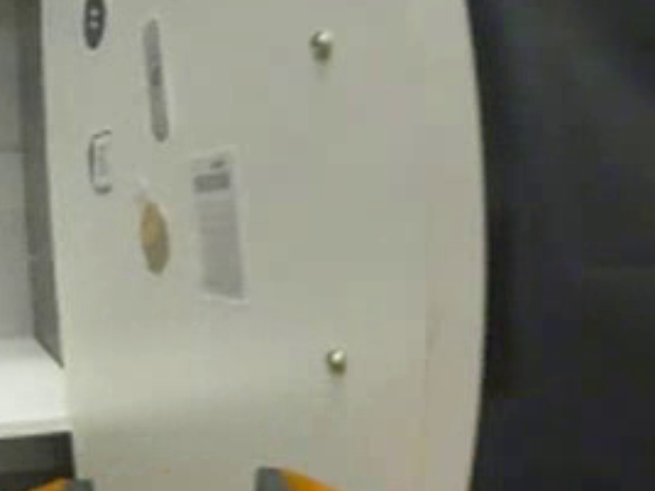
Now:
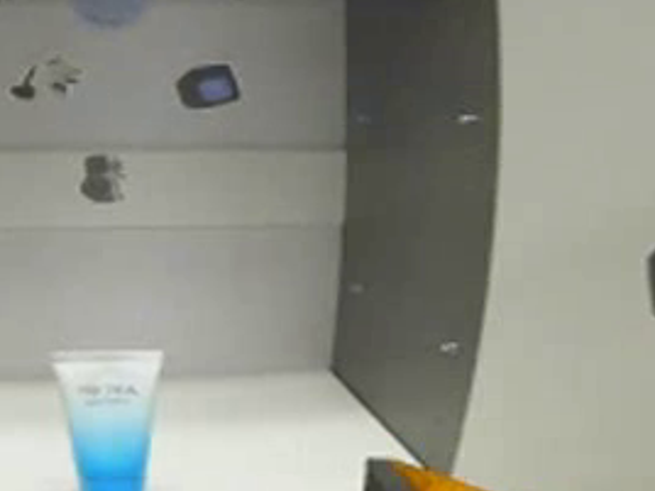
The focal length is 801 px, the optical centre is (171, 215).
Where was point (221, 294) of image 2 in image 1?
out of view
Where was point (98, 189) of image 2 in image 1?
out of view
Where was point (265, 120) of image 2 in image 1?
out of view
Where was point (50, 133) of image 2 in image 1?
out of view
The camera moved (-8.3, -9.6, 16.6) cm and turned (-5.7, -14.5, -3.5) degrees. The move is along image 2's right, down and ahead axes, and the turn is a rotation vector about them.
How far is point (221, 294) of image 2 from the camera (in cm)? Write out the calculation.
Same point in image 1: out of view, so can't triangulate
Depth ≈ 65.3 cm
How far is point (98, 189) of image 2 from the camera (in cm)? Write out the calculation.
Same point in image 1: out of view, so can't triangulate
Depth ≈ 63.1 cm
